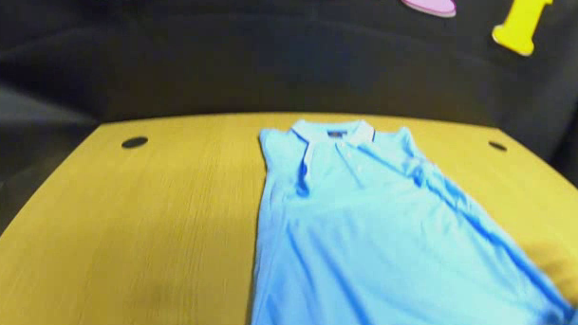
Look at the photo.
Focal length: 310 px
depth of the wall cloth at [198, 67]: 23.0in
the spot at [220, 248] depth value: 12.0in
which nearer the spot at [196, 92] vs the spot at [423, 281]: the spot at [423, 281]
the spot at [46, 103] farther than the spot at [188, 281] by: 10.5in
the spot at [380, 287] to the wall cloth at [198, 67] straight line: 21.7in
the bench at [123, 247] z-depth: 11.6in
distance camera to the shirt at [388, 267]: 11.3in
